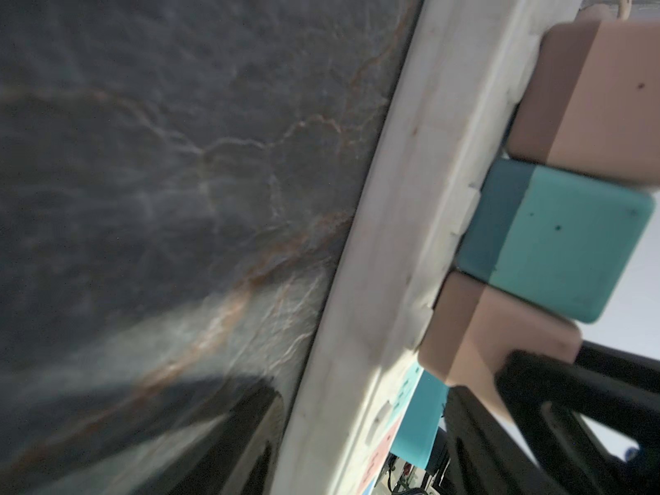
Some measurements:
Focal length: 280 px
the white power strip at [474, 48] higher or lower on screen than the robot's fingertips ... higher
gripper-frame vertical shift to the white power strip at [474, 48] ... 3.8 inches up
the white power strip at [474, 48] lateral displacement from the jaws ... 1.2 inches to the right
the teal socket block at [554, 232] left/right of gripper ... right
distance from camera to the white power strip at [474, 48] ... 2.8 inches
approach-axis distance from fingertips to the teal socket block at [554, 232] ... 0.6 inches
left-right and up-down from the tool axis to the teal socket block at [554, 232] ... 2.4 inches to the right, then 2.0 inches up
